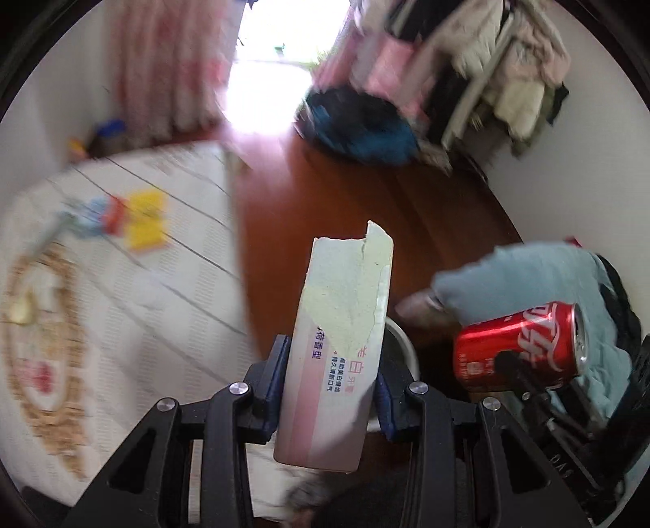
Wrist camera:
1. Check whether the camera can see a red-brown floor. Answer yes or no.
Yes
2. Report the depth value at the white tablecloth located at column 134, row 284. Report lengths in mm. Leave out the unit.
242
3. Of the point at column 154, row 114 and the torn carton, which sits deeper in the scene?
point at column 154, row 114
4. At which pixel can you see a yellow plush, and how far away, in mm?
Not visible
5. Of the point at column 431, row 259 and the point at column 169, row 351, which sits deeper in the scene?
point at column 431, row 259
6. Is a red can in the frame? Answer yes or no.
Yes
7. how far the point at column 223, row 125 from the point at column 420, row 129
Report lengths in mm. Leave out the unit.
1087
